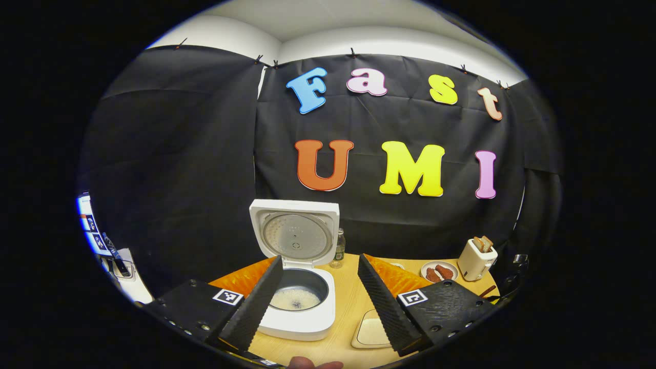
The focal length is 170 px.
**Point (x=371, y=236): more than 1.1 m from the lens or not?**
no

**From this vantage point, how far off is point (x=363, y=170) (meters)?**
0.777 m

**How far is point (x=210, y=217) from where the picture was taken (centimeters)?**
65.0 cm

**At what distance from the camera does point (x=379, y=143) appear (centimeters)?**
74.5 cm

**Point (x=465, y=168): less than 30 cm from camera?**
no

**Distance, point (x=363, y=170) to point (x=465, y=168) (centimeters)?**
55.9 cm

